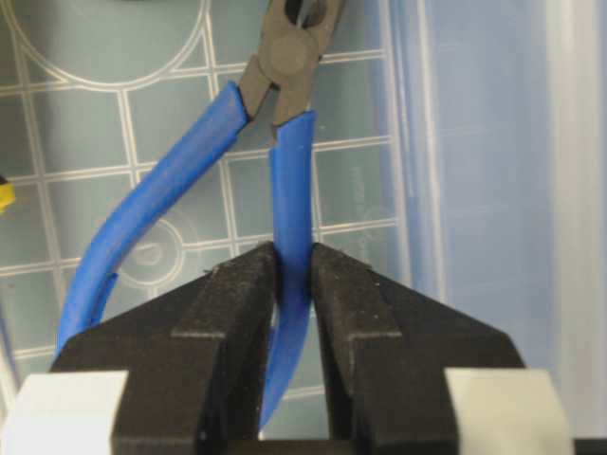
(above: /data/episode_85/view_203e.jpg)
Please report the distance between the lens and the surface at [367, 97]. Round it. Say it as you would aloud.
eighteen centimetres
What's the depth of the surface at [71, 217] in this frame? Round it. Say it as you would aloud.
eighteen centimetres
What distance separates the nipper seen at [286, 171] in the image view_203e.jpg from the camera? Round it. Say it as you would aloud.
thirteen centimetres
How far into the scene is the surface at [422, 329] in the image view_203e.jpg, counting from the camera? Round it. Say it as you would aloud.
nine centimetres
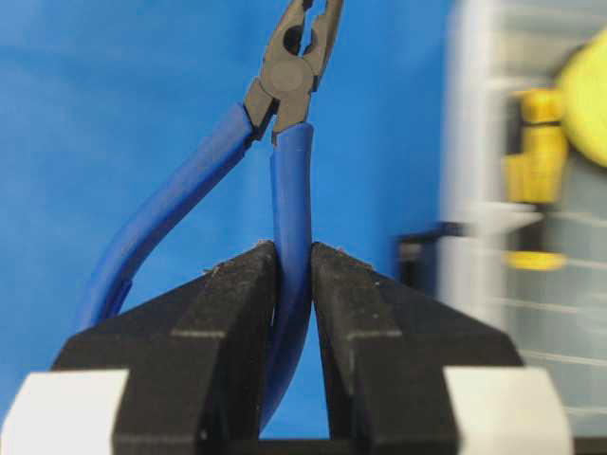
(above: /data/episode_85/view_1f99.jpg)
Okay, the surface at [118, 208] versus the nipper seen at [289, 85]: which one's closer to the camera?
the nipper seen at [289, 85]
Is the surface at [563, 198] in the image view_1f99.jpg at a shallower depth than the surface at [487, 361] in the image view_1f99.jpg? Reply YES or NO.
NO
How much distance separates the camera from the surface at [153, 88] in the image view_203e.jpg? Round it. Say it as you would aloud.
seventeen centimetres
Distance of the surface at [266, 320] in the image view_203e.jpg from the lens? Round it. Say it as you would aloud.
fourteen centimetres
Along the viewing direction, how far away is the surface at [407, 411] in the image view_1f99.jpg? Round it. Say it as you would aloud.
eight centimetres
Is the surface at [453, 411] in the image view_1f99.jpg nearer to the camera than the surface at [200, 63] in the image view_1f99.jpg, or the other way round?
the surface at [453, 411] in the image view_1f99.jpg
